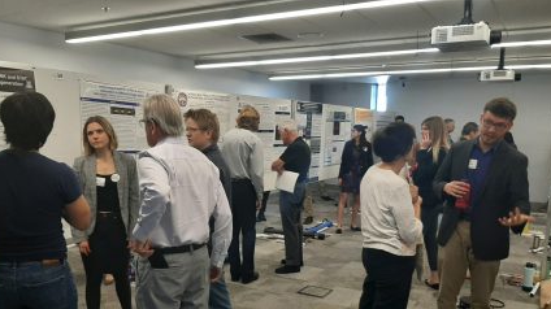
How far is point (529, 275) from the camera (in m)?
4.215
